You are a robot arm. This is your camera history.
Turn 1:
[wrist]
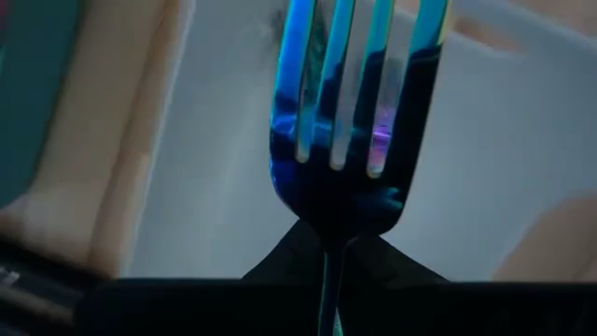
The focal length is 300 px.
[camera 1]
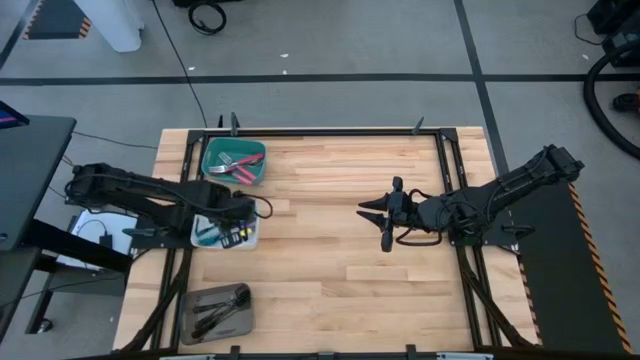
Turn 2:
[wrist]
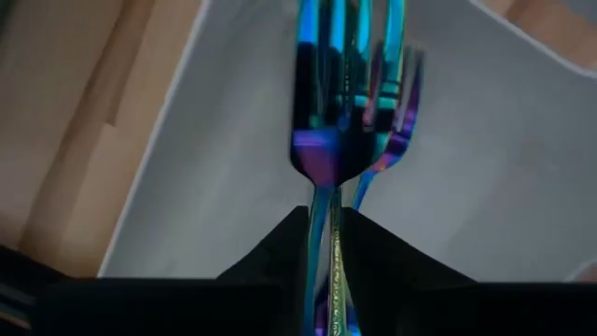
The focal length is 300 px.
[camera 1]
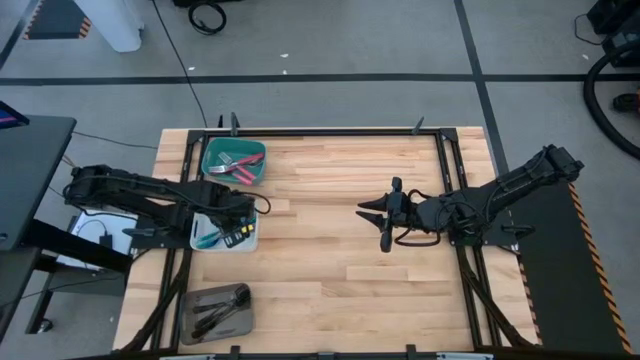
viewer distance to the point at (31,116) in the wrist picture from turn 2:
15 cm.
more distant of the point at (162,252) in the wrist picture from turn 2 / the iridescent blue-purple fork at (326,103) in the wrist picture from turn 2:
The point at (162,252) in the wrist picture from turn 2.
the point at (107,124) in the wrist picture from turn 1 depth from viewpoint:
18 cm.
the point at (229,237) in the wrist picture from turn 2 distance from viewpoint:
17 cm.
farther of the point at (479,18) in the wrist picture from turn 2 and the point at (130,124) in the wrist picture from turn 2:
The point at (130,124) in the wrist picture from turn 2.
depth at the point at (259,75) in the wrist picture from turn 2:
14 cm.
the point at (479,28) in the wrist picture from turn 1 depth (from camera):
15 cm.
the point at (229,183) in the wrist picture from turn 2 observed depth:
16 cm.
